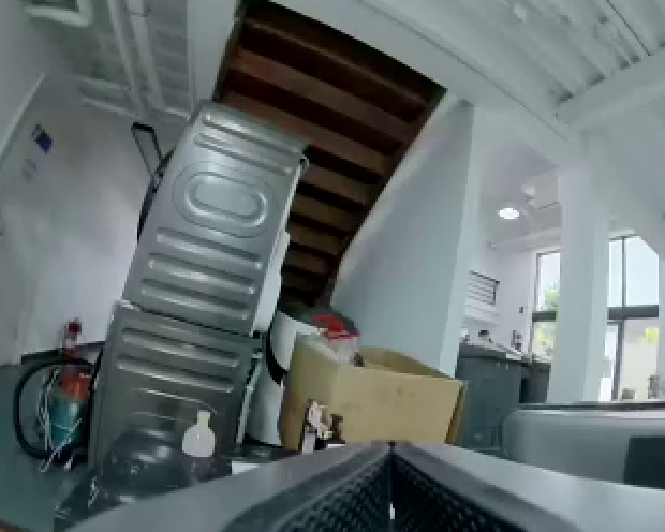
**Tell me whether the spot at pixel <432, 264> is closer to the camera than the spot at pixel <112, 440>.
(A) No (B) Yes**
(A)

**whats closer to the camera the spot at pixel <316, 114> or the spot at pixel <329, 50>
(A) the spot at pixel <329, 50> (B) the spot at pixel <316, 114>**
(A)

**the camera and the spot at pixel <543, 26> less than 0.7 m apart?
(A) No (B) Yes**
(A)

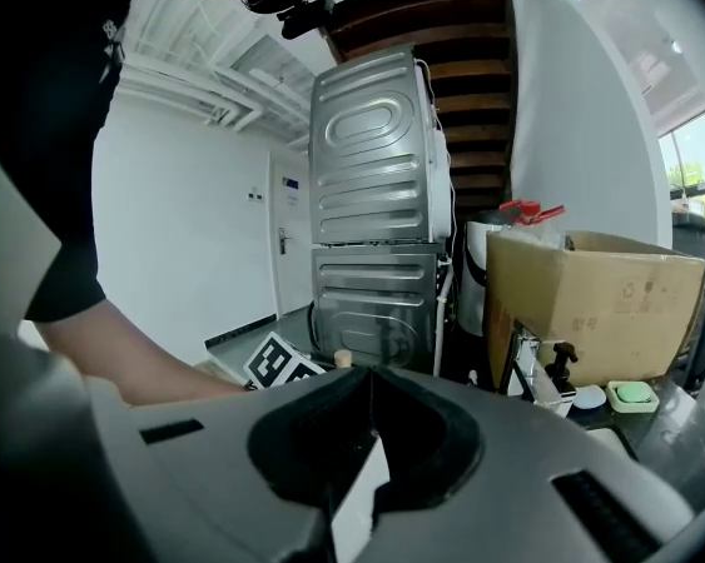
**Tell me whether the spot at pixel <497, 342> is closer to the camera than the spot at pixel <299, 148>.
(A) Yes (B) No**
(A)

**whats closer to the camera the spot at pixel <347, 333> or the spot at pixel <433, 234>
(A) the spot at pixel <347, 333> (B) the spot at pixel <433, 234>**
(B)

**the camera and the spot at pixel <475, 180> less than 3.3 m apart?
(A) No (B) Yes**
(B)

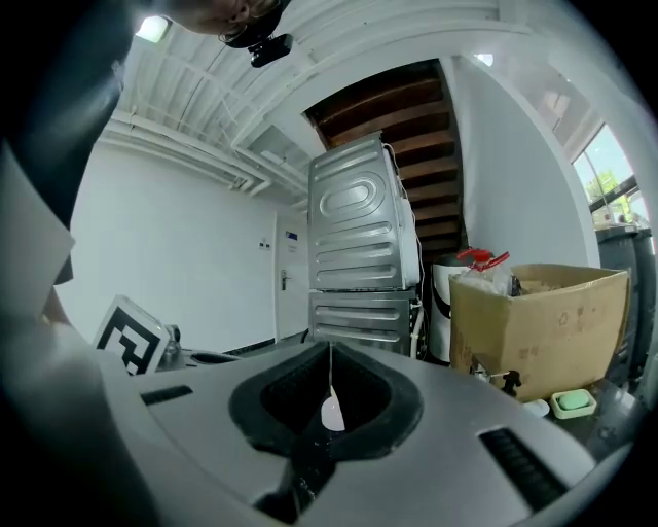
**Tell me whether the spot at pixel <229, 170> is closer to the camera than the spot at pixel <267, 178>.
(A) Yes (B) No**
(A)

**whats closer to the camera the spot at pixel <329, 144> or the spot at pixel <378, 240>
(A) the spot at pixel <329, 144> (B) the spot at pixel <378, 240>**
(B)

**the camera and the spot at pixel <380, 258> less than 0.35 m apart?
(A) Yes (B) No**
(B)

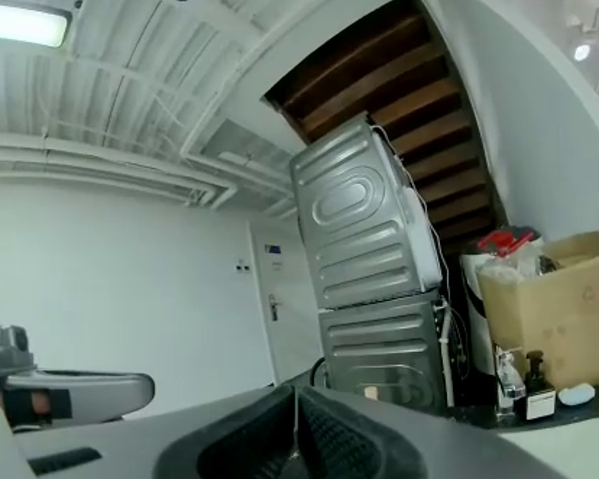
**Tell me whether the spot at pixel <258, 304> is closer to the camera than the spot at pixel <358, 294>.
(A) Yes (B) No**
(B)

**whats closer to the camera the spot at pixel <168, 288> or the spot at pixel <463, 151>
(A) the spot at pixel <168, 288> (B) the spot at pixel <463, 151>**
(B)

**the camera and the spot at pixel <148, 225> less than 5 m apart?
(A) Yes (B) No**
(A)

